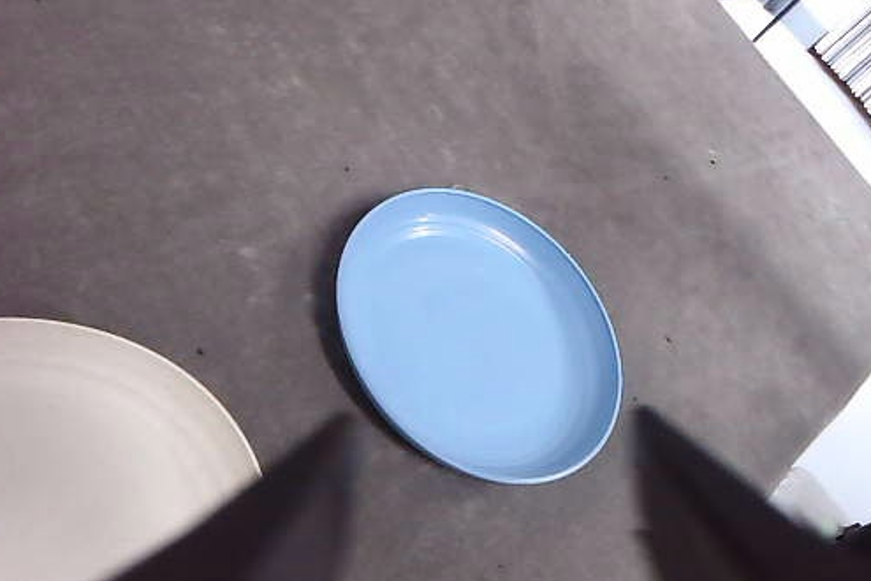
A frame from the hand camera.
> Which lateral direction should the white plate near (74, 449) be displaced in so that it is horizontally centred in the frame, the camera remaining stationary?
right
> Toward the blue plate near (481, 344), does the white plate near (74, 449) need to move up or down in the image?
up
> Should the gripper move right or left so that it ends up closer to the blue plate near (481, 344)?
left
